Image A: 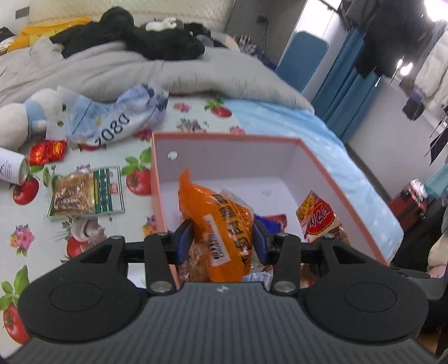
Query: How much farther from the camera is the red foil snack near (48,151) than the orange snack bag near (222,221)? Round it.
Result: 20 cm.
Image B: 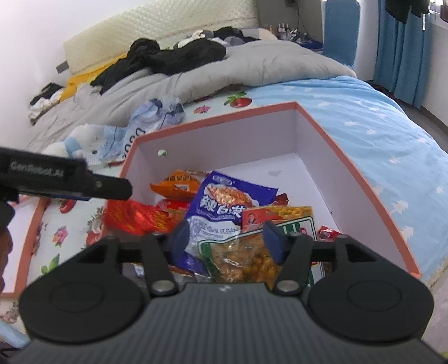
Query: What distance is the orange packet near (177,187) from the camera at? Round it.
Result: 34 cm.
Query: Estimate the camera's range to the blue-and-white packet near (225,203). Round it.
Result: 30 cm.
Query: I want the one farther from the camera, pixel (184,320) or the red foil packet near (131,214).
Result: The red foil packet near (131,214).
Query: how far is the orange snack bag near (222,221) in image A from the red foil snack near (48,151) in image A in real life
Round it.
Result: 43 cm.
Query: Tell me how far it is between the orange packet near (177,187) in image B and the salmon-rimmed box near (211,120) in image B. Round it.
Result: 13 cm.
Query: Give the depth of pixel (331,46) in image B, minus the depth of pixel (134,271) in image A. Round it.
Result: 99 cm.
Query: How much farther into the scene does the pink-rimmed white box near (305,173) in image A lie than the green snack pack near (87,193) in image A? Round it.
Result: 10 cm.
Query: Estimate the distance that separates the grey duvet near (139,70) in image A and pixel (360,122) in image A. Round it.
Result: 217 cm.
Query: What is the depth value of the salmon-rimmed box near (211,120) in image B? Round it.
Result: 36 cm.
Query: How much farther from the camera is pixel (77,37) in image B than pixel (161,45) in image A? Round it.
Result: 61 cm.
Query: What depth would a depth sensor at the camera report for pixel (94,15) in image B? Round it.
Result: 119 cm.
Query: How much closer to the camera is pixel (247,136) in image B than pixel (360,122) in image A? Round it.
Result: 145 cm.
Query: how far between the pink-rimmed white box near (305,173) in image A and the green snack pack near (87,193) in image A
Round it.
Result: 42 cm.
